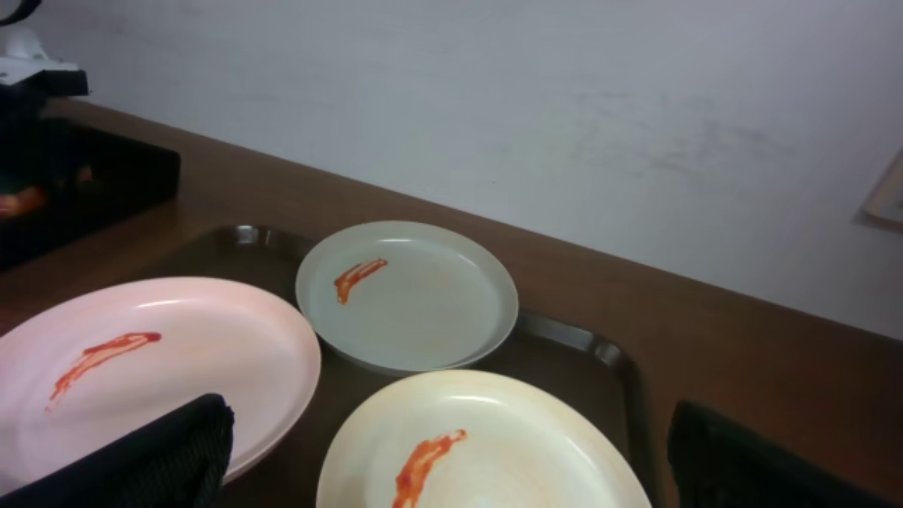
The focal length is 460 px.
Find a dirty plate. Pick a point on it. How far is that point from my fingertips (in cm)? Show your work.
Where the fingertips would meet: at (446, 420), depth ≈ 9.5 cm
Dirty plate: at (462, 438), depth ≈ 30.0 cm
Ahead = object depth - fingertip depth = 30.0 - 9.5 = 20.5 cm
Right of the fingertips ≈ 1.0 cm
Down from the fingertips ≈ 8.7 cm
Distance = √(ahead² + right² + down²) = √(20.5² + 1.0² + 8.7²) = 22.3 cm
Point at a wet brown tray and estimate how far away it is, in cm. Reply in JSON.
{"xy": [553, 354], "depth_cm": 40.0}
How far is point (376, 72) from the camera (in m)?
0.591
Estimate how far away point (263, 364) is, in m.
0.318
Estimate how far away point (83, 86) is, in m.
0.447
